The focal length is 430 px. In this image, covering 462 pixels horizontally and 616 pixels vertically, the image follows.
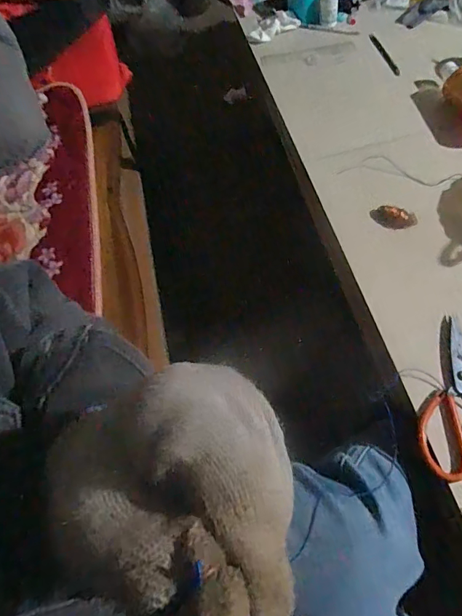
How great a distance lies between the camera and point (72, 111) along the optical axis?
96.7 centimetres

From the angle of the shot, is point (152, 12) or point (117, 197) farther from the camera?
point (152, 12)

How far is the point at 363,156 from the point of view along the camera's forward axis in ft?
2.231

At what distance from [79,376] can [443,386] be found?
43.7cm

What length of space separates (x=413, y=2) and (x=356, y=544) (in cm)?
104.6

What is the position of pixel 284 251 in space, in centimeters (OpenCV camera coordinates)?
(9.7, -10.4, 74.4)

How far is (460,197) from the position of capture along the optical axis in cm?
62.1

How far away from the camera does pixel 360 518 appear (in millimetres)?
409

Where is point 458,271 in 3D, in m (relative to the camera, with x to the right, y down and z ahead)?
(0.327, -0.054, 0.579)

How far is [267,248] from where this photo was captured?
75.2cm

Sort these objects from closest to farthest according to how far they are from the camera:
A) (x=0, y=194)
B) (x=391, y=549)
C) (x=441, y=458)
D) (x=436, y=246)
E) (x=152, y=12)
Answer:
1. (x=391, y=549)
2. (x=441, y=458)
3. (x=436, y=246)
4. (x=0, y=194)
5. (x=152, y=12)

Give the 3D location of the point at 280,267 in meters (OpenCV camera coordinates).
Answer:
(0.090, -0.076, 0.750)

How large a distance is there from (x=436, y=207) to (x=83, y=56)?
2.698ft

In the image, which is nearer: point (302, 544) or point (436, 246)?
point (302, 544)

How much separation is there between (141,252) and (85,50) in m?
0.461

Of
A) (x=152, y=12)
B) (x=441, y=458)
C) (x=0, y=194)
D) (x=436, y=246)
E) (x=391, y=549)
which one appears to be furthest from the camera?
(x=152, y=12)

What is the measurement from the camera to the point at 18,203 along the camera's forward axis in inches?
36.16

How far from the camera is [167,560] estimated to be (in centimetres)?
12.8

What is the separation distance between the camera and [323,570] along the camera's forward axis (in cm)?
40.2

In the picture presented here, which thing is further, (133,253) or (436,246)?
(133,253)

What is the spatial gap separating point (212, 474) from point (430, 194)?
63.6 cm

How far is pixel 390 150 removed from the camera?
0.669 metres

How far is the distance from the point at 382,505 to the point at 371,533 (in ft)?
0.092
